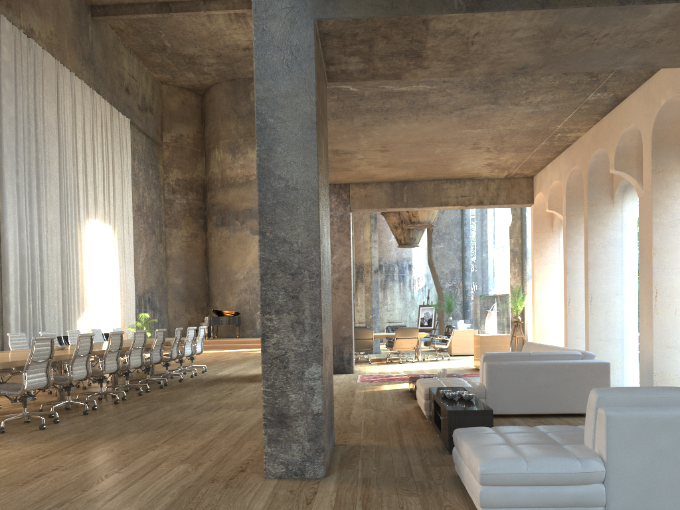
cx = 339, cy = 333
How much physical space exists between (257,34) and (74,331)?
839 cm

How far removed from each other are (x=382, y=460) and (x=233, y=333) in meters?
21.7

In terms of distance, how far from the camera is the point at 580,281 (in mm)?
9768

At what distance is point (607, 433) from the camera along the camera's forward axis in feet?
10.4

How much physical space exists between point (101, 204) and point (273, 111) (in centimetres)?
1706

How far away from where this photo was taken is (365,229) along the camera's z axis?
58.9ft

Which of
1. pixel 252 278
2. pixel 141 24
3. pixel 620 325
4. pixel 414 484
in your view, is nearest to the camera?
pixel 414 484

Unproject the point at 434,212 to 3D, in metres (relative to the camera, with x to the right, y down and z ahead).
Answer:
(2.61, -3.36, 16.12)

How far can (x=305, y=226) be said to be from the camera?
4165 mm

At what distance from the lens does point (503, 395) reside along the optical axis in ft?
21.1

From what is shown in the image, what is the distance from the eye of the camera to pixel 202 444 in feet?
17.8

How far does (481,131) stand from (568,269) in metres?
2.84

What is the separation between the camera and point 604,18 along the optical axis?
420cm

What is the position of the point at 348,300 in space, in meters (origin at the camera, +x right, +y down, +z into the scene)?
(0.17, -0.68, 11.85)

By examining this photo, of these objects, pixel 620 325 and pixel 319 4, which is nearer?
pixel 319 4

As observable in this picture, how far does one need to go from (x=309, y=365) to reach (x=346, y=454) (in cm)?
111

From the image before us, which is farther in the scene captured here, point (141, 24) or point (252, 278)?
point (252, 278)

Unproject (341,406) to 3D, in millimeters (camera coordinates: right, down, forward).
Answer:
(21, 941, 7543)

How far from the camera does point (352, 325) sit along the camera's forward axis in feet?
39.1

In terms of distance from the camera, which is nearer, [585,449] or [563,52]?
[585,449]

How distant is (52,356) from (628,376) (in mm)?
28778

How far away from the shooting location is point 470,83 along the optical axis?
6.81 m

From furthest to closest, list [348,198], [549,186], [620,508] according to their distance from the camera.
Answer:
[348,198] → [549,186] → [620,508]
